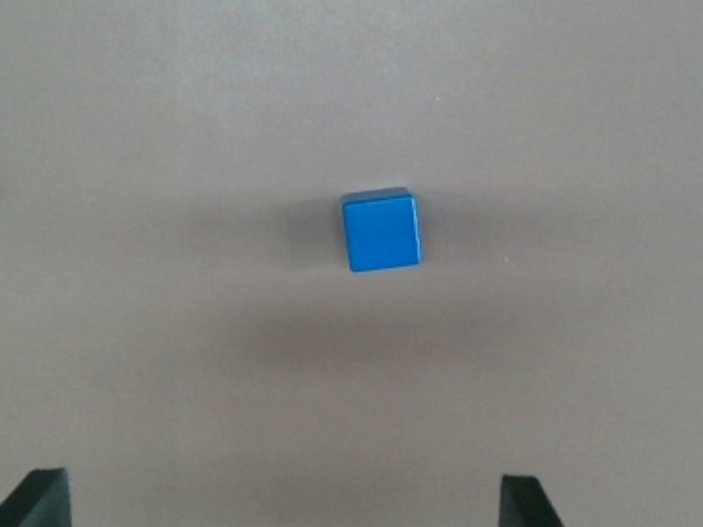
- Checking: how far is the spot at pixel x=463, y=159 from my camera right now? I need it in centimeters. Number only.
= 54.2
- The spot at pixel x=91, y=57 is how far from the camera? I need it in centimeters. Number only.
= 51.7
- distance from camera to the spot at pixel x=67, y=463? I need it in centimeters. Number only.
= 59.1
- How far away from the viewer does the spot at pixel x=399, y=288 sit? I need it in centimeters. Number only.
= 56.4
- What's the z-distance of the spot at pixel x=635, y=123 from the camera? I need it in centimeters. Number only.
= 54.0
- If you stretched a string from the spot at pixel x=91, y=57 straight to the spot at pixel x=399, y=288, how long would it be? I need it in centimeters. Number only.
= 28.4
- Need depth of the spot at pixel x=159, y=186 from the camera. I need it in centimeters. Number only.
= 54.1
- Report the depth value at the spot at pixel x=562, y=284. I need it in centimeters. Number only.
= 56.7
